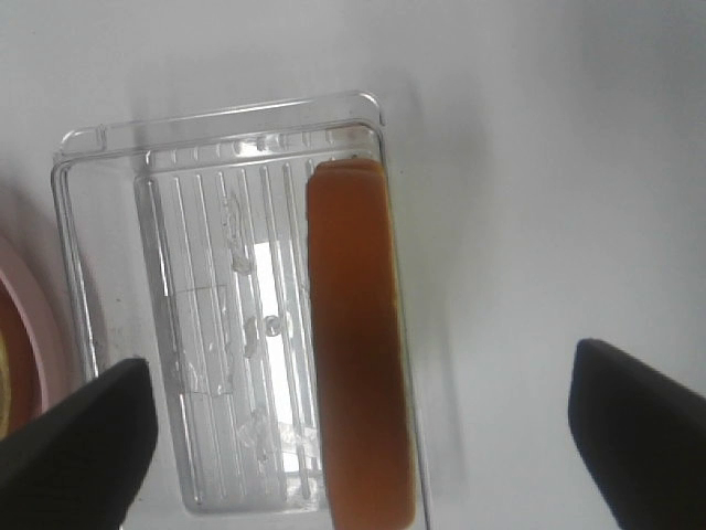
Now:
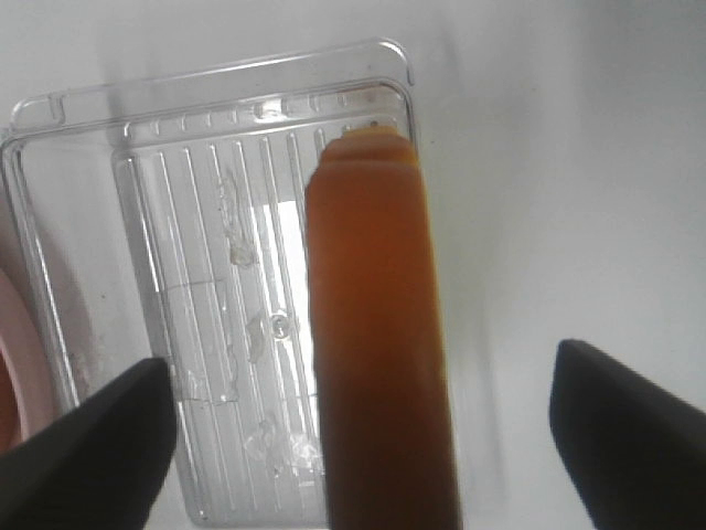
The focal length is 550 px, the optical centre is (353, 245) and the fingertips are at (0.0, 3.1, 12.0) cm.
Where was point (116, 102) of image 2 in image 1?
[142, 133]
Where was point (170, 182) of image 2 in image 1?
[183, 202]
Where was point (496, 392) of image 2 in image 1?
[457, 385]
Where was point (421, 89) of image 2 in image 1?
[392, 131]
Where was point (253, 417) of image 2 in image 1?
[245, 408]
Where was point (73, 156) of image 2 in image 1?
[104, 178]
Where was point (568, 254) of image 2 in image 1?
[517, 265]
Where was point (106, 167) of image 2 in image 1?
[129, 188]
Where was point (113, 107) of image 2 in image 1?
[139, 138]
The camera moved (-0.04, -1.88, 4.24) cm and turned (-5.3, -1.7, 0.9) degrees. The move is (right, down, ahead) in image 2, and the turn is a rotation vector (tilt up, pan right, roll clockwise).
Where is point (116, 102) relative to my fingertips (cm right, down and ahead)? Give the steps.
Same point in image 1: (142, 133)
Lens distortion: small
With the camera's turn undone = (142, 133) rotated by (5.3, 1.7, -0.9) degrees = (154, 84)
Disparity in x = 154 - 116 = 38 px
Pixels from centre = 154 - 353 = -199 px
Depth = (focal length * move right - pixels from centre * move ahead) / disparity = (550 * (-0.04) - (-199) * 4.24) / 38 = (-22 - (-843.76)) / 38 = 821.76 / 38 = 21.6 cm
Right of the camera = (x - centre x) * depth / focal length = (116 - 353) * 21.6 / 550 = -9.3 cm
Down from the camera = (y - centre y) * depth / focal length = (102 - 245) * 21.6 / 550 = -5.6 cm
Offset = (right, down, depth) - fingertips = (-9.3, -5.6, 21.6) - (0.0, 3.1, 12.0) = (-9.3, -8.7, 9.6) cm
If I closed now, would that point be between the fingertips? no
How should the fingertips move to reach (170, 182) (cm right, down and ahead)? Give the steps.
Same point in image 1: (183, 202)
Lens distortion: small
With the camera's turn undone = (183, 202) rotated by (5.3, 1.7, -0.9) degrees = (198, 153)
Disparity in y = 153 - 182 = -29 px
Pixels from centre = 153 - 245 = -92 px
Depth = (focal length * move down - pixels from centre * move ahead) / disparity = (550 * (-1.88) - (-92) * 4.24) / (-29) = (-1034 - (-390.08)) / (-29) = -643.92 / (-29) = 22.2 cm
Right of the camera = (x - centre x) * depth / focal length = (170 - 353) * 22.2 / 550 = -7.4 cm
Down from the camera = (y - centre y) * depth / focal length = (182 - 245) * 22.2 / 550 = -2.5 cm
Offset = (right, down, depth) - fingertips = (-7.4, -2.5, 22.2) - (0.0, 3.1, 12.0) = (-7.4, -5.6, 10.2) cm
If I closed now, would that point be between the fingertips? no
